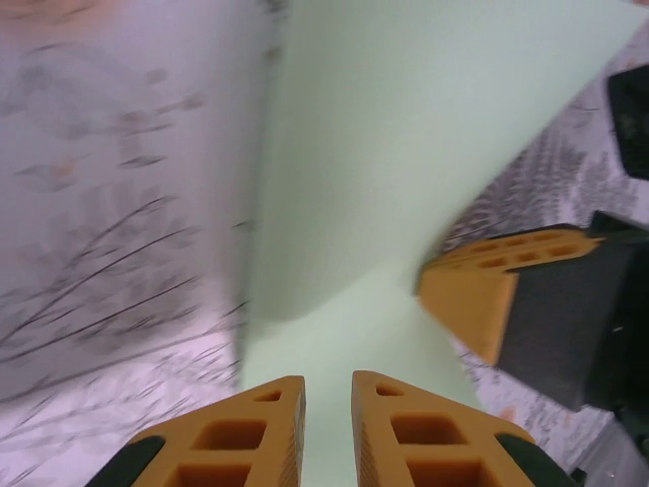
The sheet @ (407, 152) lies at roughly 14.2 cm from the camera.
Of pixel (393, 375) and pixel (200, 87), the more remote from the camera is pixel (393, 375).
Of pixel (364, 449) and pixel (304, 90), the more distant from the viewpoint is pixel (304, 90).
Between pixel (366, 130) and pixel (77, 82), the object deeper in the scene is pixel (366, 130).
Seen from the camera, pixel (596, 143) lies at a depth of 25.4 cm.
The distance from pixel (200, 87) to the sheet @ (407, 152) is 7.6 cm.
